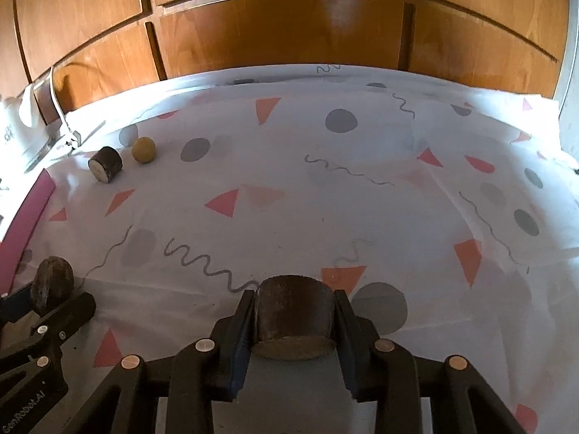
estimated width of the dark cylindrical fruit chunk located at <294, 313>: 3.1 centimeters.
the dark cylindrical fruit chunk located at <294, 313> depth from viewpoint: 9.2 centimeters.
